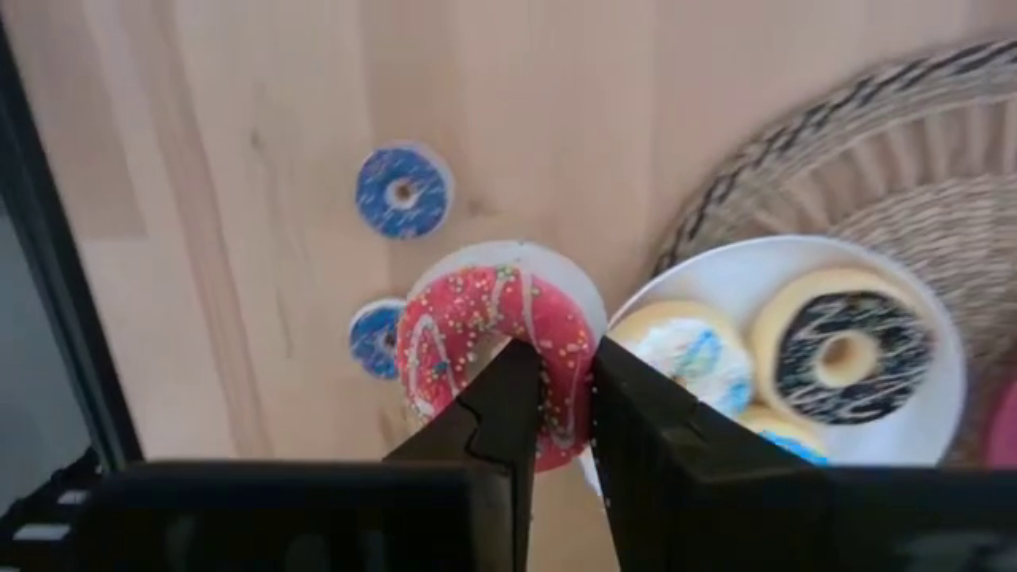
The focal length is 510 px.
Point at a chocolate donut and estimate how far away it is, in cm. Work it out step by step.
Pixel: (842, 336)
Edges: (757, 356), (932, 337)
Size in pixels = sqrt((932 - 757)^2 + (356 - 337)^2) = 176 px
True size: about 8.3 cm
Distance = focal length * true size / size in pixels = 510 * 8.3 / 176 = 24.1 cm
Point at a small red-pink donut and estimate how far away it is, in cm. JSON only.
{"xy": [479, 301], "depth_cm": 9.7}
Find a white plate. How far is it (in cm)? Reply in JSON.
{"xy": [736, 275], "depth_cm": 25.1}
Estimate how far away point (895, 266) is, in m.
0.243
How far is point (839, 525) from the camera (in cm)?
3.6
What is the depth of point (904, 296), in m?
0.242
